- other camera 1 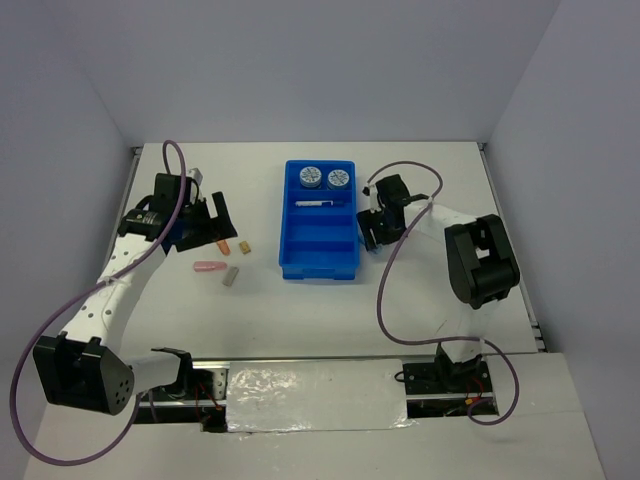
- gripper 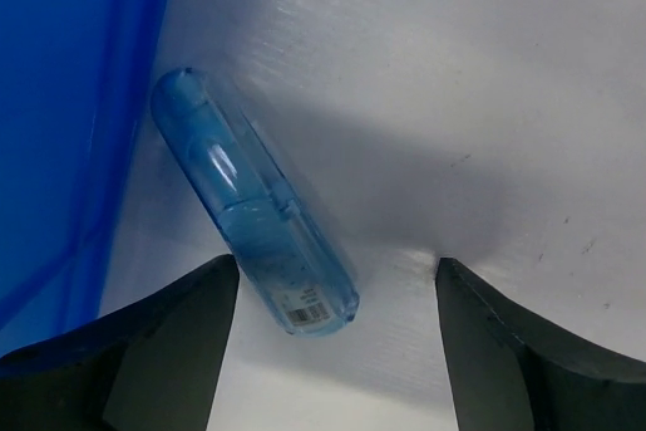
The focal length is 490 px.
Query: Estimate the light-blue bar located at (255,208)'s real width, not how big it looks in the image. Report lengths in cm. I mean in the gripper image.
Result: 2.3 centimetres or so.
